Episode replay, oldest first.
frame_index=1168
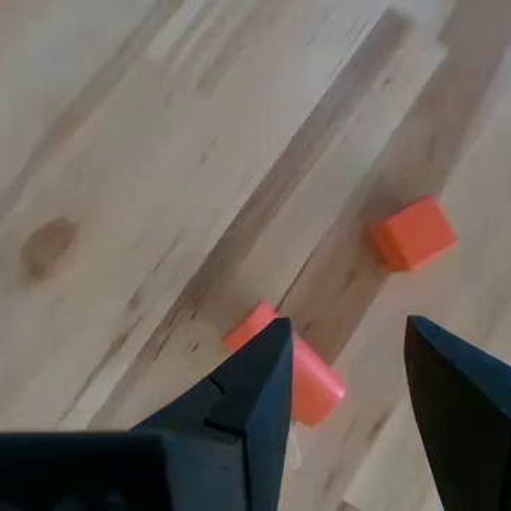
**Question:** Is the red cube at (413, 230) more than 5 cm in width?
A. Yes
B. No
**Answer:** B. No

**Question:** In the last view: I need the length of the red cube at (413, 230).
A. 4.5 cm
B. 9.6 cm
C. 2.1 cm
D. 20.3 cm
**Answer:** A. 4.5 cm

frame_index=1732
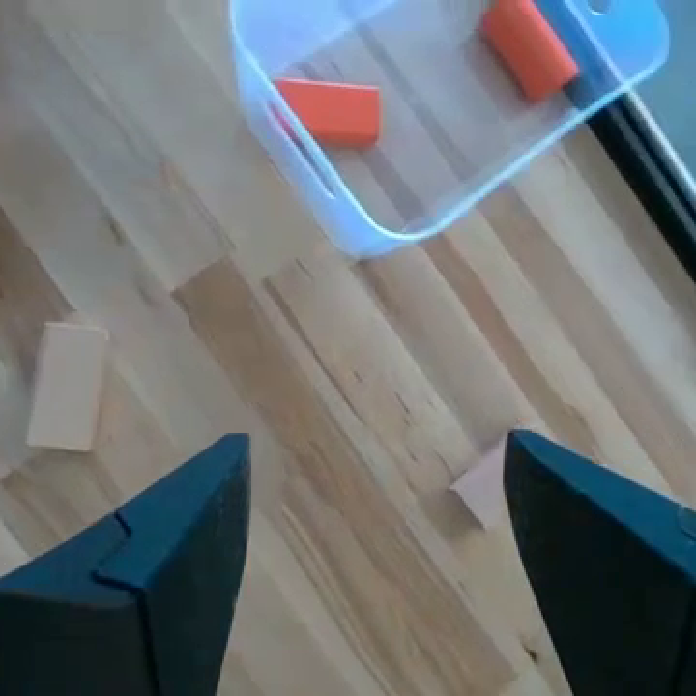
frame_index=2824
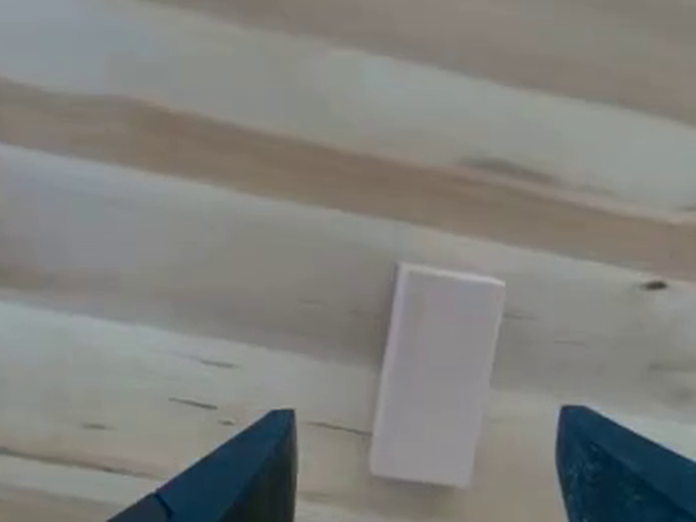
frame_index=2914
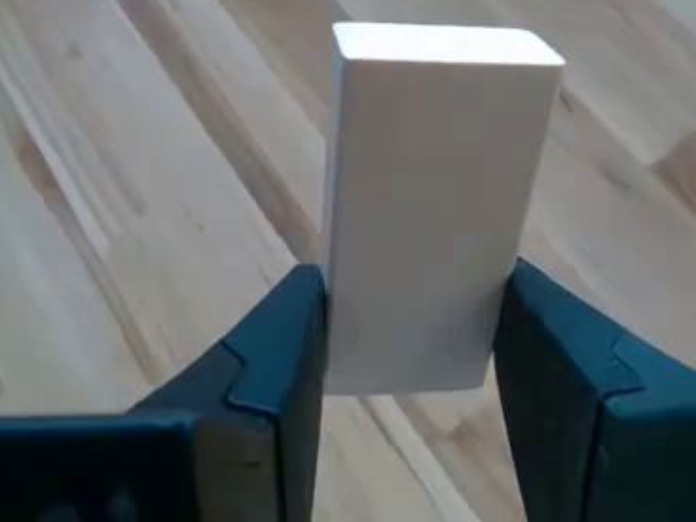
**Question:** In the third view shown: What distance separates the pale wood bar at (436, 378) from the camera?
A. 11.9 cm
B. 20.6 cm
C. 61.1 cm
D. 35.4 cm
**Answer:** B. 20.6 cm

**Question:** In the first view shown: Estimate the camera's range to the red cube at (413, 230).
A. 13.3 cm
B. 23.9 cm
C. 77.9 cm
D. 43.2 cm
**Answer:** B. 23.9 cm

